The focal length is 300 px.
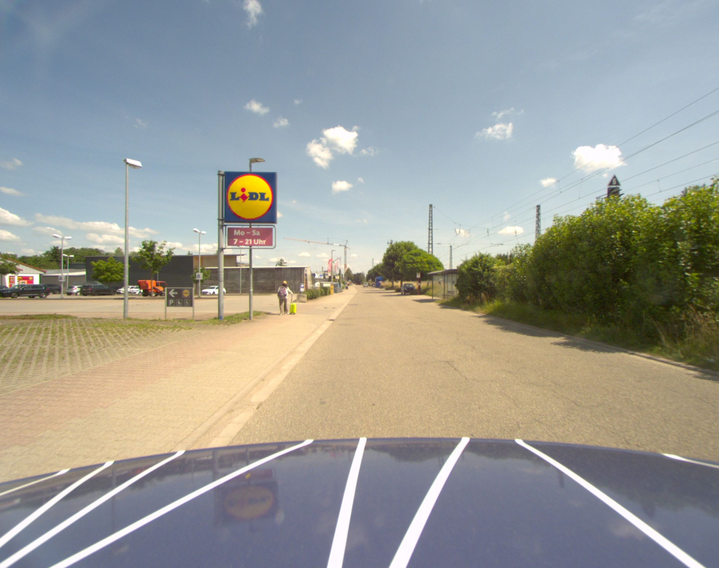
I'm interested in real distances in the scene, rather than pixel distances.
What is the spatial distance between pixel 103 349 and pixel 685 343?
12.5 metres

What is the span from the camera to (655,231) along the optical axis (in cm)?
657

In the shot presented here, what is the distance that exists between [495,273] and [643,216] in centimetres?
796

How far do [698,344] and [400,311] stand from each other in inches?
509

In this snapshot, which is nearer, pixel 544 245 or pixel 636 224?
pixel 636 224

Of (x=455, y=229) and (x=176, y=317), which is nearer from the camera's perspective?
(x=176, y=317)

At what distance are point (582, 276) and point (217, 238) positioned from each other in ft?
39.8

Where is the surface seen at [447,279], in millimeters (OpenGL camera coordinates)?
(8107, 447, -27702)

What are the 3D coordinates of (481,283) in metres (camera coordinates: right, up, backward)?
(6.65, 0.01, -16.51)

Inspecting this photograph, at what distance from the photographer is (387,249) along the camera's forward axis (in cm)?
5641

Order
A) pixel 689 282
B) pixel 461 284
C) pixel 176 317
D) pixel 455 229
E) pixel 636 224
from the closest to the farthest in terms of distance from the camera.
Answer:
pixel 689 282
pixel 636 224
pixel 176 317
pixel 461 284
pixel 455 229

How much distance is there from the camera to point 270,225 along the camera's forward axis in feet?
38.0

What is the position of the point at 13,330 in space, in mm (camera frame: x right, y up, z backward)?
(-10225, -1376, -9073)

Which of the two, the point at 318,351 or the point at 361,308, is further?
the point at 361,308

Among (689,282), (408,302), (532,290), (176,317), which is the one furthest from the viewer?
(408,302)

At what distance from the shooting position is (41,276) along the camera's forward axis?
57602 mm

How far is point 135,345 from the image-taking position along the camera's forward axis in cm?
761

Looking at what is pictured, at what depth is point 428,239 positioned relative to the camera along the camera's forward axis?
44.1 m

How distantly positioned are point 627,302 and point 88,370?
11.7 meters

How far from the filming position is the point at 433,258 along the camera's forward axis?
37707 mm

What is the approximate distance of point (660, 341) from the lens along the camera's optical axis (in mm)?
6272

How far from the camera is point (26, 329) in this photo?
925 centimetres

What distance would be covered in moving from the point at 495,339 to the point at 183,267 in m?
63.6
